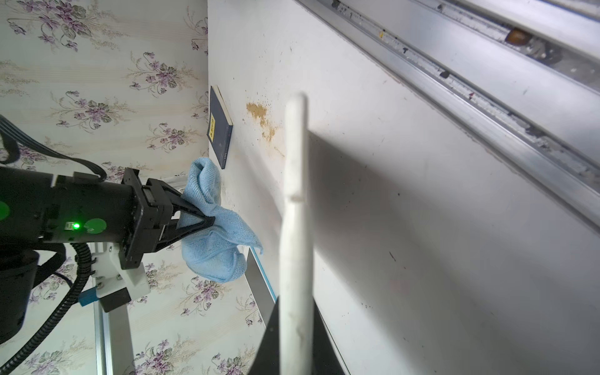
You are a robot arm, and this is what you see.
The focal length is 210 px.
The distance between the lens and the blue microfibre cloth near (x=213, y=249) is 27.4 centimetres.
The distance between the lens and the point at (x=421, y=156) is 16.6 centimetres.
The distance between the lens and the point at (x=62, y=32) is 46.6 centimetres.
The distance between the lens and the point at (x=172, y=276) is 72.1 centimetres.
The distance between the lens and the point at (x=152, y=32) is 53.9 centimetres.
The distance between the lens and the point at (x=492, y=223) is 13.8 centimetres.
